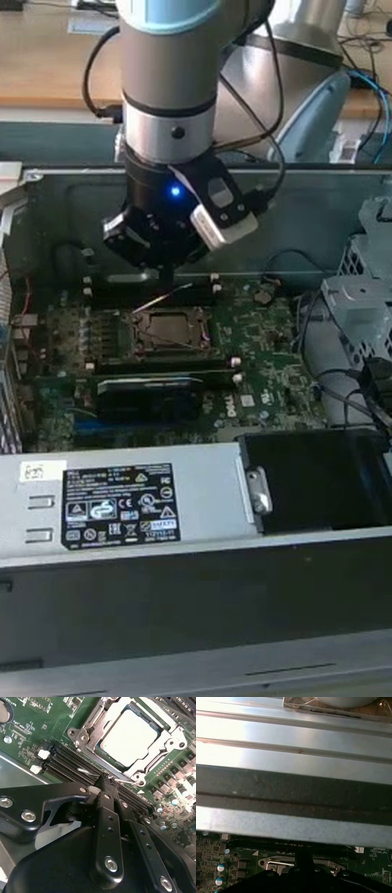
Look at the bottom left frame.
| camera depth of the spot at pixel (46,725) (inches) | 6.2 |
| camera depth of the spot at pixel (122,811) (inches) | 4.5 |
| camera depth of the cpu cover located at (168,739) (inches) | 6.0 |
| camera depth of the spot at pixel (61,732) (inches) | 6.3 |
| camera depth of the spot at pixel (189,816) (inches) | 8.4 |
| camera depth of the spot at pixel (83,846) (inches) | 2.9 |
